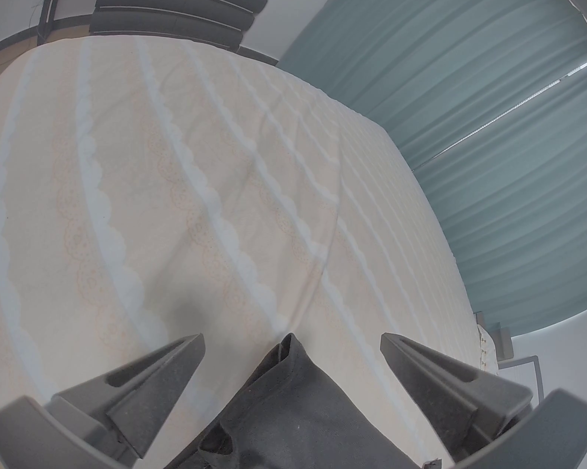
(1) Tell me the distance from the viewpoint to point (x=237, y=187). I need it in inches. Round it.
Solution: It's roughly 7 in from the lens.
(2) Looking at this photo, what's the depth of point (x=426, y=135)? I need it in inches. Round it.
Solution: Roughly 43 in.
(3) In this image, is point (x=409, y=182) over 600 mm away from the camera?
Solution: yes
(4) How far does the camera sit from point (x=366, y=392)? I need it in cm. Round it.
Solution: The camera is 16 cm from point (x=366, y=392).
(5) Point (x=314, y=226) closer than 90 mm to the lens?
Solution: no
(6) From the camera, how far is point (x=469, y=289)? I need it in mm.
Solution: Point (x=469, y=289) sits about 1196 mm away.
